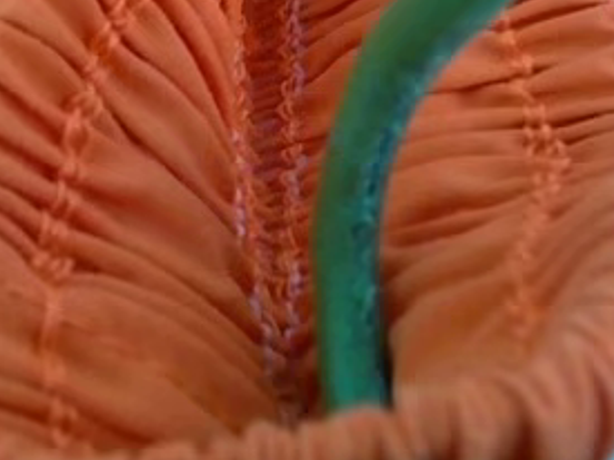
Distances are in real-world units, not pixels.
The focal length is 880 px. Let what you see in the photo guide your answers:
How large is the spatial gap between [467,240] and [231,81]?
0.106 ft

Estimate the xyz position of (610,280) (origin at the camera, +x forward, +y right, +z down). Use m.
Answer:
(0.092, 0.029, 0.004)

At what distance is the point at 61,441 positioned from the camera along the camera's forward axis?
85 millimetres

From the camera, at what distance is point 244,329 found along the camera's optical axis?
10.2 centimetres

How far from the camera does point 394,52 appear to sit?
0.316 feet

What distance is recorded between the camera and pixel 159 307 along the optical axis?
9.6 cm

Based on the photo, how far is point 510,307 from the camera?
0.10m

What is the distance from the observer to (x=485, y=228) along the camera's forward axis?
0.10 metres

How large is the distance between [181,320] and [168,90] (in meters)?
0.03

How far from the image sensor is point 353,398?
0.10 m

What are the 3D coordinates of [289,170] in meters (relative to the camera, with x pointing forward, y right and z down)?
(0.112, -0.002, -0.008)

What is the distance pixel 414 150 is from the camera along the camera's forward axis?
10.9 centimetres

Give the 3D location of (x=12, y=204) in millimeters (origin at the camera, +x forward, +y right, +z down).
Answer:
(91, -31, -3)

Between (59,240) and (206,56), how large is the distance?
0.090 ft

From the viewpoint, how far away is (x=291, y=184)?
0.11 meters

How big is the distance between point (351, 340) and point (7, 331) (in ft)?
0.12

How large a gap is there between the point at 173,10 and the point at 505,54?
0.04 m

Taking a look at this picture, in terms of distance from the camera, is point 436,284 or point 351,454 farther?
point 436,284

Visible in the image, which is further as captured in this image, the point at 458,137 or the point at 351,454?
the point at 458,137
